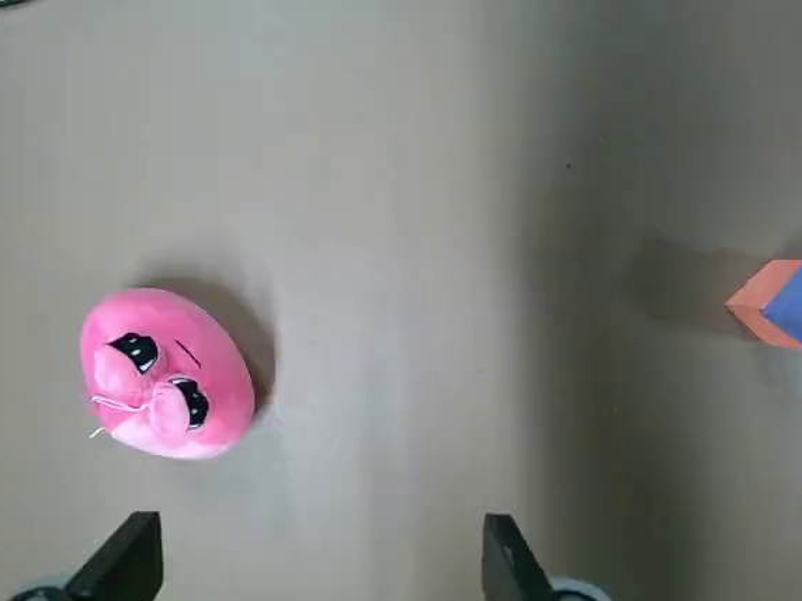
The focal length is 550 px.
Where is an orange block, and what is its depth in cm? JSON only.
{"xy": [756, 296], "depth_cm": 52.1}
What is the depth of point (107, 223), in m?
0.610
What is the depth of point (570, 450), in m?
0.601
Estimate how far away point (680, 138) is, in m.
0.540
